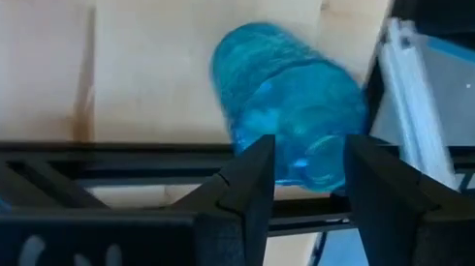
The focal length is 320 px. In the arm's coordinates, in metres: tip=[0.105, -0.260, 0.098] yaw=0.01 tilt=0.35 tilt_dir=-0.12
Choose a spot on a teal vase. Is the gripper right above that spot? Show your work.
Teal vase: at (288, 106)
Going straight down, the gripper lands at: (306, 139)
Offset right in the image ≈ -0.001 m
Offset up in the image ≈ 0.007 m
Image right, in the arm's axes = (cos(yaw), sin(yaw)) = (cos(0.01), sin(0.01)) = (1.000, 0.010)
Image up, in the arm's axes = (-sin(yaw), cos(yaw)) = (-0.010, 1.000)
Move = offset right × image right + offset up × image up = -0.001 × (1.000, 0.010) + 0.007 × (-0.010, 1.000) = (-0.001, 0.007) m
Goal = tip + move = (0.105, -0.260) + (-0.001, 0.007) = (0.104, -0.253) m
Distance to move = √((-0.001)² + 0.007²) = 0.007 m
Lined up (within 0.02 m)? 0.007 < 0.02, so yes
